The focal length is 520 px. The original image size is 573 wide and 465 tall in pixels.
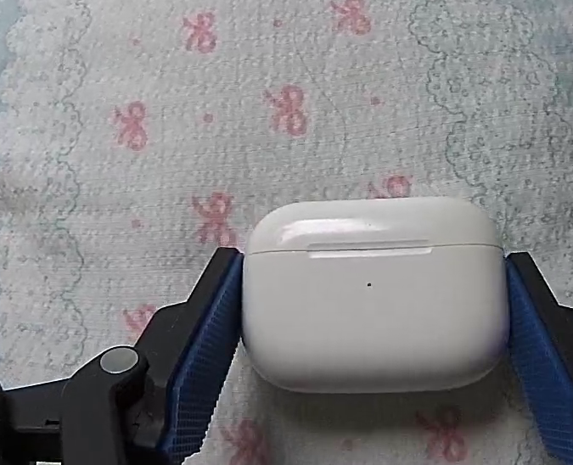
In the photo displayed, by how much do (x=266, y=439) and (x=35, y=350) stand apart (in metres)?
0.069

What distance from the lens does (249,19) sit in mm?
154

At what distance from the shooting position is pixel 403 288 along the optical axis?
106 millimetres

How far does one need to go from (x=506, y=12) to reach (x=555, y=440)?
127 millimetres

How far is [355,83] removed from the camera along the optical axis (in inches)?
5.61

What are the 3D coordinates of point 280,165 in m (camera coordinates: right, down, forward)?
(-0.002, -0.018, 0.139)

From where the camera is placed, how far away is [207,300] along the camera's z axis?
103 mm

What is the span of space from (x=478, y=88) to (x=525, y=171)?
0.028 m

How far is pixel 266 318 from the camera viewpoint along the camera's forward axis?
110mm

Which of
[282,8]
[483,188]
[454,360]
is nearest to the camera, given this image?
[454,360]

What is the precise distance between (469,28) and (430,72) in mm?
21

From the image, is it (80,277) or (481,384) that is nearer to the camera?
(481,384)

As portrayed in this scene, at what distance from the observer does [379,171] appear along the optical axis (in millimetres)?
134

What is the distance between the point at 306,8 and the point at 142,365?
118 millimetres

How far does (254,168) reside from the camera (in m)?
0.140

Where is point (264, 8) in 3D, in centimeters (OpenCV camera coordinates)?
(-0.8, -7.0, 15.4)

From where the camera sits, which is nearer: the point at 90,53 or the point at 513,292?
the point at 513,292

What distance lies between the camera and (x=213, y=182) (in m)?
0.141

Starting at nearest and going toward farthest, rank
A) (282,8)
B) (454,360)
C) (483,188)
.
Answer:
(454,360) → (483,188) → (282,8)

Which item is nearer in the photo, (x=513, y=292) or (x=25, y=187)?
(x=513, y=292)

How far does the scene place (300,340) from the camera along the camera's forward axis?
0.107m

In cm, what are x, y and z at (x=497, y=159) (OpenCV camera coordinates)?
(5.6, -1.8, 13.0)

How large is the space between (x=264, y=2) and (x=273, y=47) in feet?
0.060
